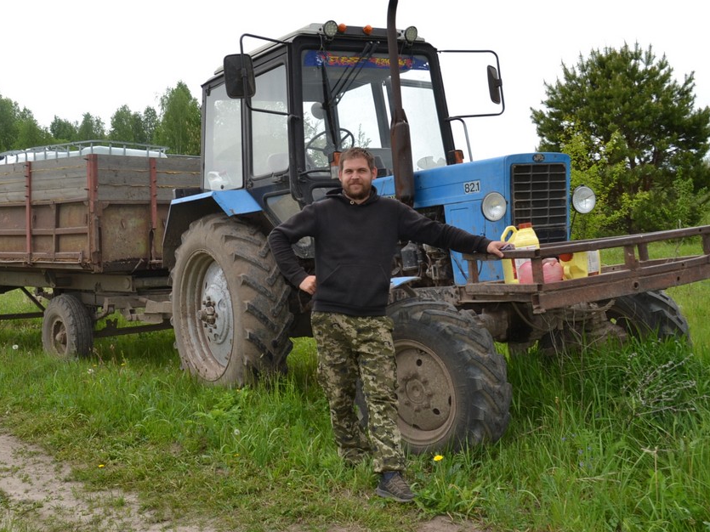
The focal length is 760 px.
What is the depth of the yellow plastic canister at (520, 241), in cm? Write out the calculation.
Endpoints: (511, 225), (516, 283)
True size ≈ 33.5 cm
Size in pixels = √((516 - 511)² + (283 - 225)²) = 58 px
Depth = focal length × true size / size in pixels = 760 × 33.5 / 58 = 439.0 cm
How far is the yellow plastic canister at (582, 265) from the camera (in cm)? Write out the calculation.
Endpoints: (558, 261), (600, 256)
True size ≈ 24.9 cm
Size in pixels = √((600 - 558)² + (261 - 256)²) = 42 px
Depth = focal length × true size / size in pixels = 760 × 24.9 / 42 = 450.6 cm
